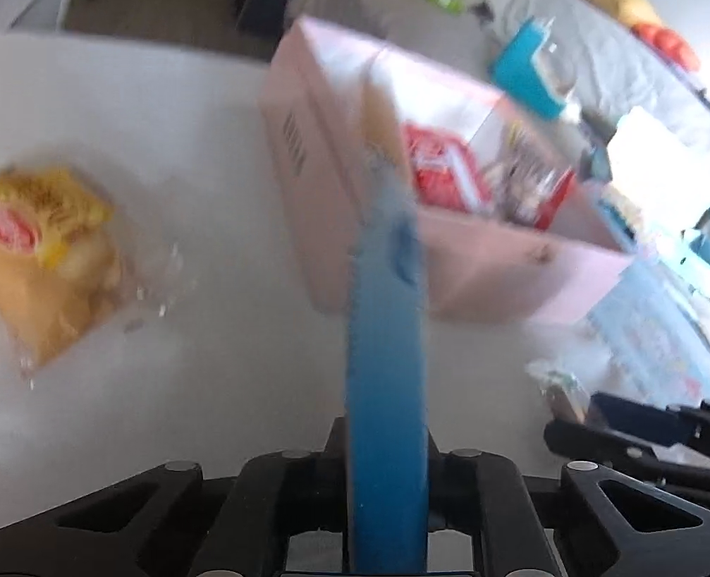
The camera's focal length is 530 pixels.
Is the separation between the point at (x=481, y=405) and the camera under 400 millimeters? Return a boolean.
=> true
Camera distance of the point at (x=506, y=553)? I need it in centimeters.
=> 6.6
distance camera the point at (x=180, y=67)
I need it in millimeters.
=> 329
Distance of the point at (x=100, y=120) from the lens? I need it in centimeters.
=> 25.5
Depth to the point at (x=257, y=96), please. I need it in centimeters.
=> 34.6
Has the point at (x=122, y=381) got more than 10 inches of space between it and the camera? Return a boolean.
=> false
